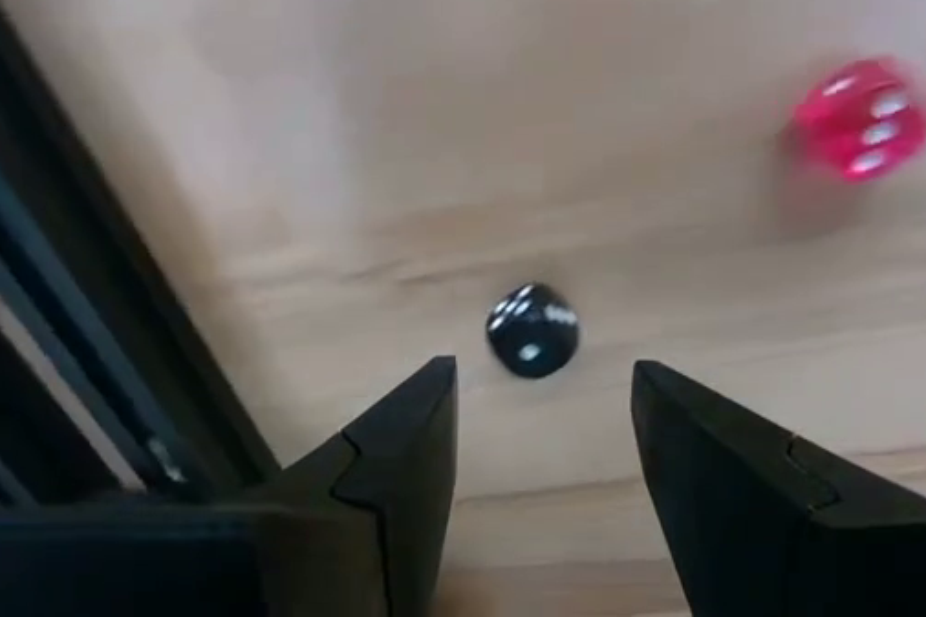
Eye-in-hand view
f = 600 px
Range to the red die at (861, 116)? Roughly 8.6 cm.
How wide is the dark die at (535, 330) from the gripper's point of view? Roughly 1.9 cm.
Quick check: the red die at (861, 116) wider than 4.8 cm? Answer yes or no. No.
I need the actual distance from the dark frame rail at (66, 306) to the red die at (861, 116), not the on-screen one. Roughly 14.8 cm.
